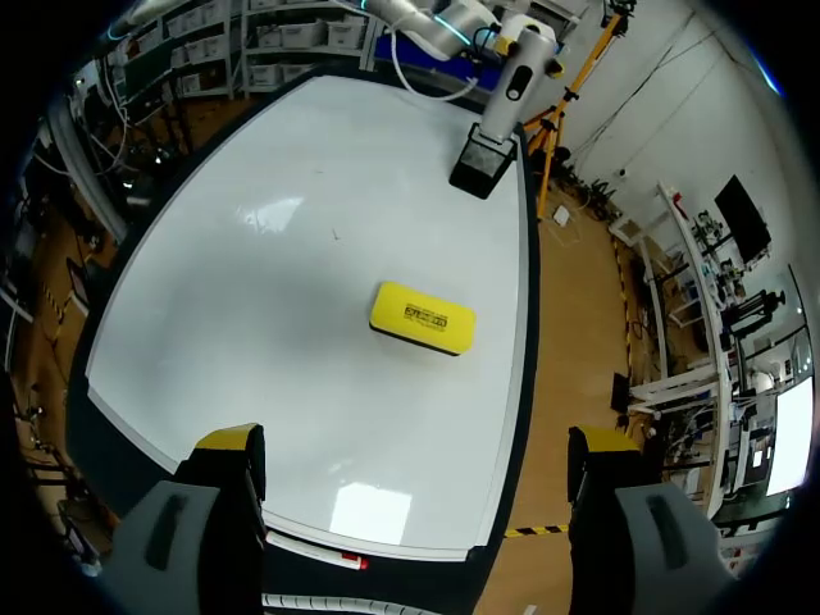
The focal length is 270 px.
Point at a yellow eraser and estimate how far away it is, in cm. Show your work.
Position in the image: (408, 314)
Edge pixels: (374, 302), (472, 336)
Span in the image = sqrt((472 - 374)^2 + (336 - 302)^2) = 104 px
Real span ≈ 10.9 cm
Distance = focal length * real span / span in the image = 270 * 10.9 / 104 = 28.3 cm
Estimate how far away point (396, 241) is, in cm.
33.8
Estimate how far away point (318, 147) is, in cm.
37.6
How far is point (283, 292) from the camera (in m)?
0.276
